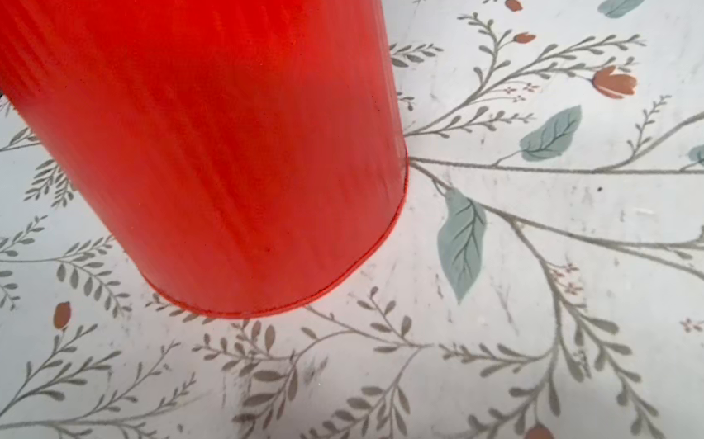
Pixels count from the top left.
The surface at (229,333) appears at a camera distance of 17.6 cm.
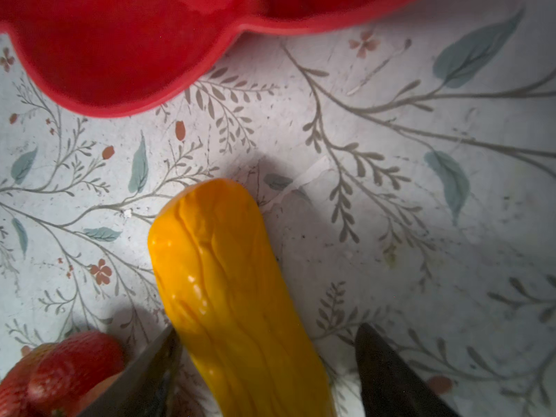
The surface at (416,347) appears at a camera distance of 10.1 cm.
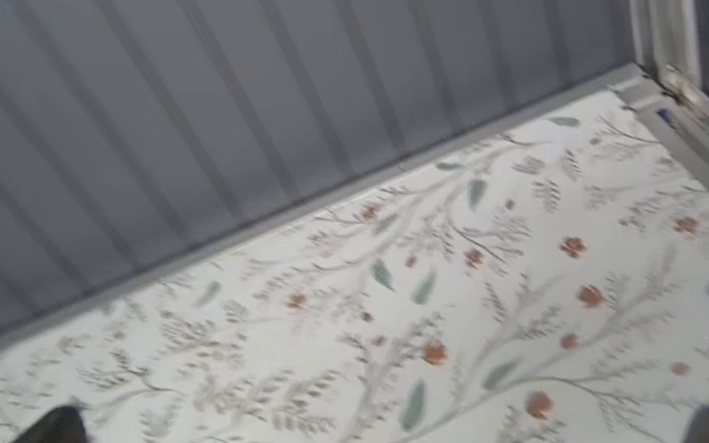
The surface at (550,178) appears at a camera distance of 46.8 cm.
